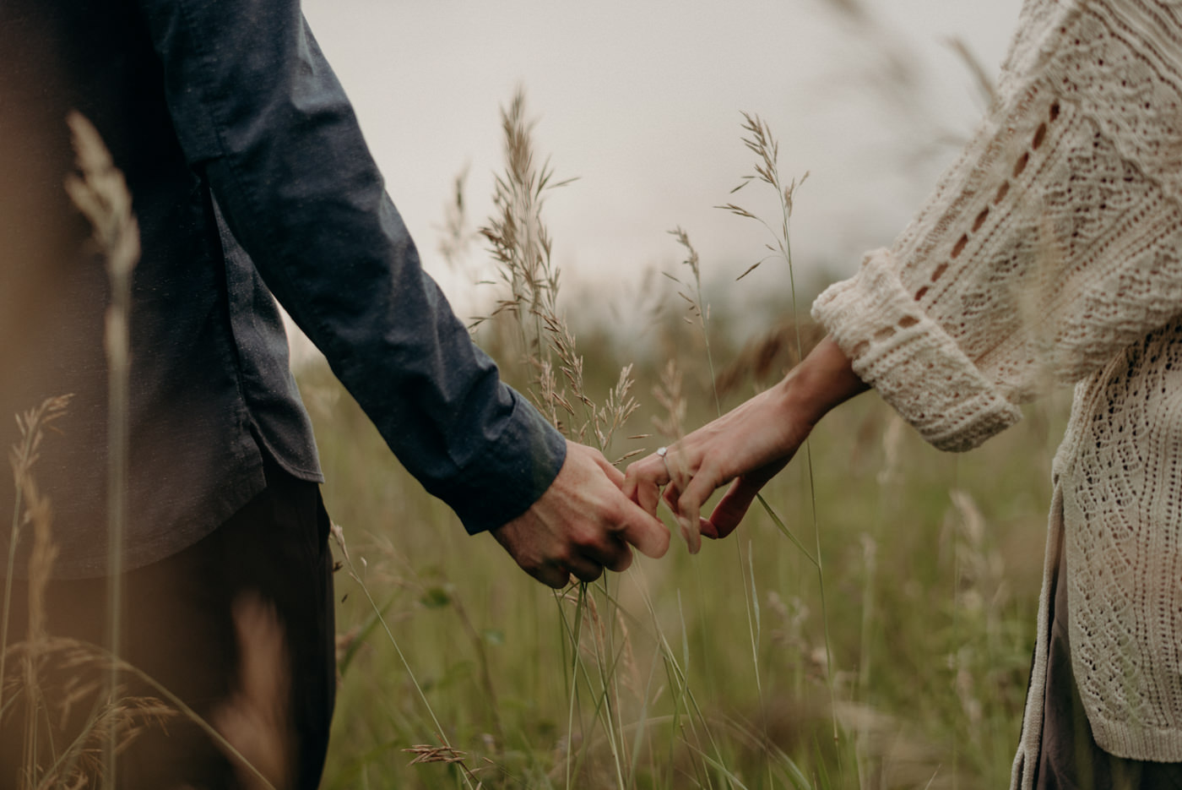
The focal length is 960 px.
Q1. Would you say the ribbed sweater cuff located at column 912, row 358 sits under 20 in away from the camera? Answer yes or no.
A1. No.

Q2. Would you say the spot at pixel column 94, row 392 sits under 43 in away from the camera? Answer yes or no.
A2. Yes.

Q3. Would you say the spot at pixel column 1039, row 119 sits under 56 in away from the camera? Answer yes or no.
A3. Yes.

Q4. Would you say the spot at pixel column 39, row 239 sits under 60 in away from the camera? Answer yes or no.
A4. Yes.

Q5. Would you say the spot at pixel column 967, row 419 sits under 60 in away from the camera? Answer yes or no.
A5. Yes.

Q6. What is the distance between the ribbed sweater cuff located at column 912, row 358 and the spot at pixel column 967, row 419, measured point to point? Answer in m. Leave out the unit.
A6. 0.063

